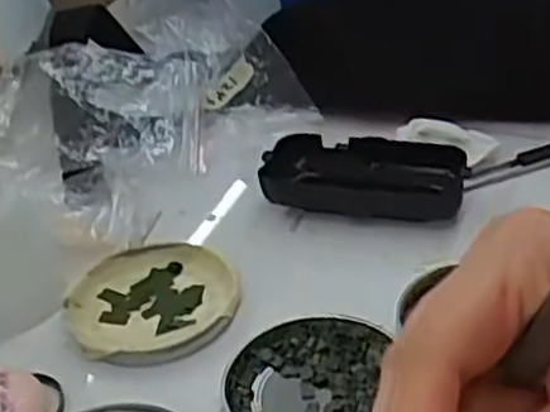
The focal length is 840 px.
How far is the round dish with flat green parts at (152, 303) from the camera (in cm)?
40.6
